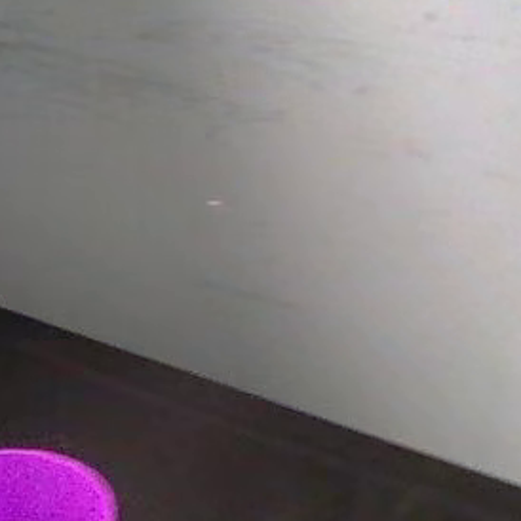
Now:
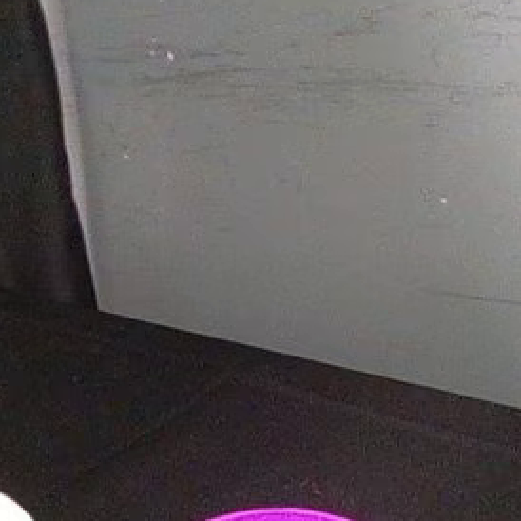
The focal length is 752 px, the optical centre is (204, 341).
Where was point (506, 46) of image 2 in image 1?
[277, 80]
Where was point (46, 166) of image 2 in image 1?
out of view
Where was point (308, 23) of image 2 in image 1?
[113, 21]
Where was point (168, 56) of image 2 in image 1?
out of view
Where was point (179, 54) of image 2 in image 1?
out of view
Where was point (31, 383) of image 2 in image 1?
out of view
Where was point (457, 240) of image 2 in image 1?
[221, 239]
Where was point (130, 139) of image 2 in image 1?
out of view
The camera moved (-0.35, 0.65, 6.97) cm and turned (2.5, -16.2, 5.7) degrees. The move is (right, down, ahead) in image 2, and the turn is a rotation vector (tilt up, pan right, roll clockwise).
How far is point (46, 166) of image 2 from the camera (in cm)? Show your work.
In image 1: out of view, so can't triangulate
Depth ≈ 90.4 cm
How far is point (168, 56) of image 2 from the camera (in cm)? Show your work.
In image 1: out of view, so can't triangulate
Depth ≈ 82.0 cm
